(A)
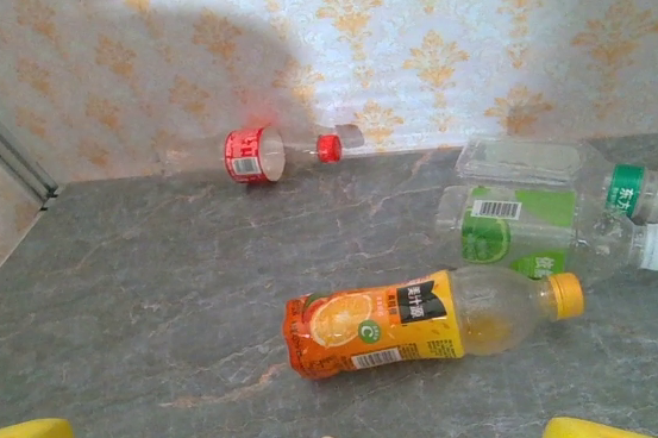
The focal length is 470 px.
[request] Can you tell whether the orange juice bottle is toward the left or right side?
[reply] right
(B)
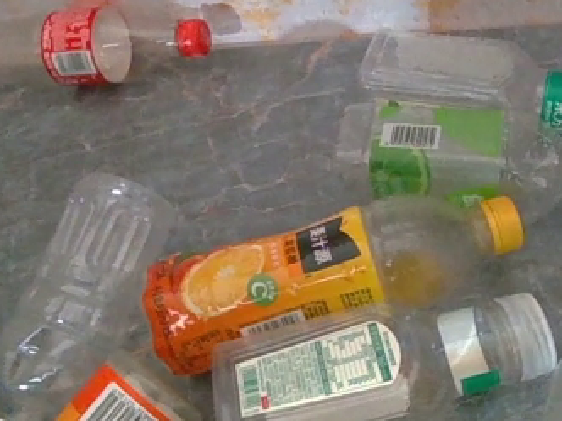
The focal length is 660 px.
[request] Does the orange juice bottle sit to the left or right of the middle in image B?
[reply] right
